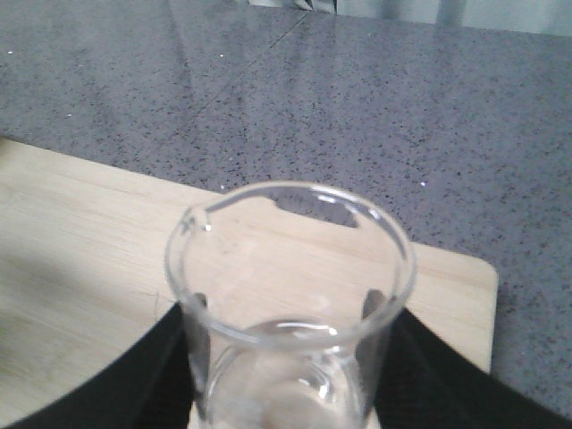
[request] Between pixel (422, 196) and pixel (204, 26), how far is it?
1) 13.1 in
2) 7.6 in
[reply] 1
[request] Which is nearer to us in this shot, pixel (294, 324) or pixel (204, 26)?
1) pixel (294, 324)
2) pixel (204, 26)
[reply] 1
[request] Where along the depth axis is pixel (51, 303), counting from the camera?
1) 7.3 in
2) 14.8 in
[reply] 1
[request] Which one's nearer, pixel (264, 357) or pixel (332, 168)?
1) pixel (264, 357)
2) pixel (332, 168)
[reply] 1
[request] Pixel (193, 163) — depth?
1) 6.3 in
2) 11.3 in
3) 3.5 in
[reply] 2
[request] how far pixel (51, 303) from pixel (264, 357)
1) 2.7 in
2) 5.5 in
[reply] 2
